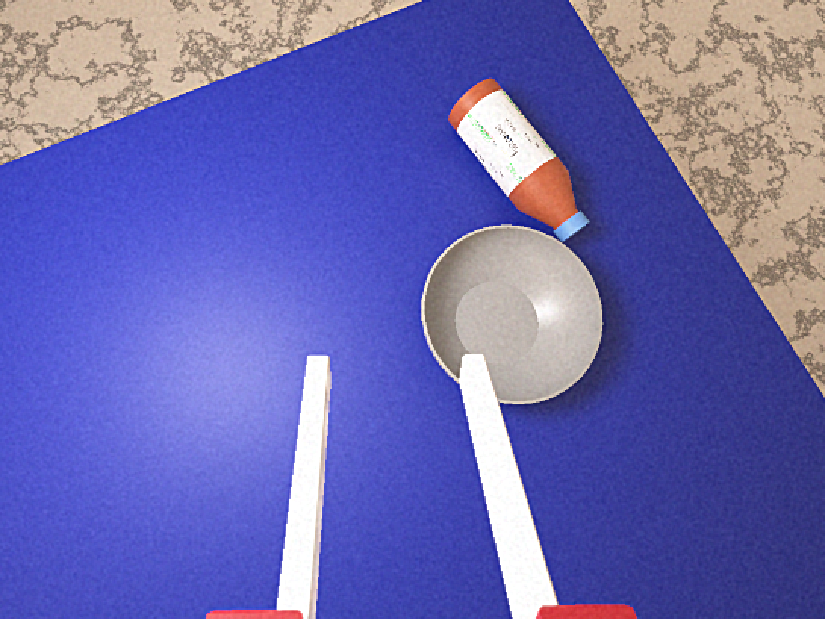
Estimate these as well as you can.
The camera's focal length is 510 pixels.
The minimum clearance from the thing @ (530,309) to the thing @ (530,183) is 0.018 m.
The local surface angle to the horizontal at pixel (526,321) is 0°.
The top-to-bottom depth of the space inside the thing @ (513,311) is 0.047 m.
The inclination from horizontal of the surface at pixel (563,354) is 47°.
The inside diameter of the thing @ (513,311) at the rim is 0.152 m.
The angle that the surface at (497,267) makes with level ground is 36°.
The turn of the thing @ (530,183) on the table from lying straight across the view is 54°.
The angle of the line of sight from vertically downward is 15°.
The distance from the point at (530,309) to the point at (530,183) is 0.116 m.
